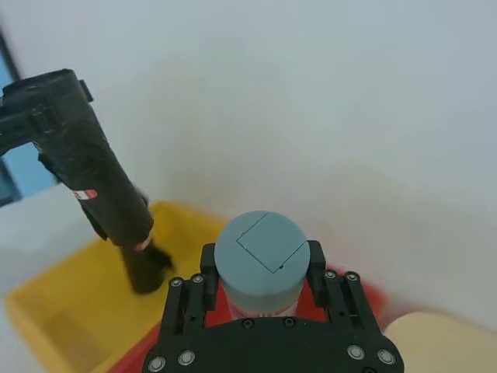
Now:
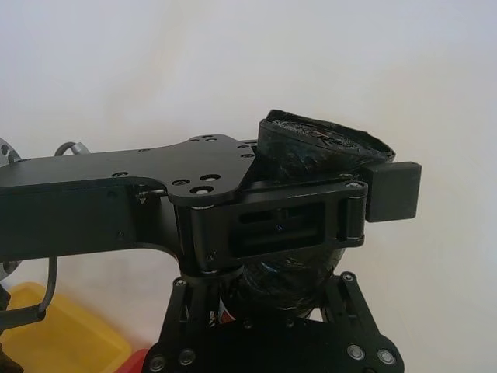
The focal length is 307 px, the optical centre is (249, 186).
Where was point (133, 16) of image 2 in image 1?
out of view
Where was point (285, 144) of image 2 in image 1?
moved
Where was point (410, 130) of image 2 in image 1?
out of view
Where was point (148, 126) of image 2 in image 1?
[218, 41]
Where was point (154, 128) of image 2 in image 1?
[222, 41]
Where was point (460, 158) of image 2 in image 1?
out of view
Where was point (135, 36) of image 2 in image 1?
out of view
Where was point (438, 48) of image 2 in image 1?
out of view
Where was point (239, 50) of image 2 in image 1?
out of view
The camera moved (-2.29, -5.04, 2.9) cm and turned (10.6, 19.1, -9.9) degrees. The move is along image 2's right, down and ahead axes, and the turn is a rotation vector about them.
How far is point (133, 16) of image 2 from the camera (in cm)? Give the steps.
In image 1: out of view, so can't triangulate
Depth ≈ 29.4 cm
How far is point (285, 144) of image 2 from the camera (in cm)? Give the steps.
In image 1: it moved, so can't triangulate
Depth ≈ 10.2 cm
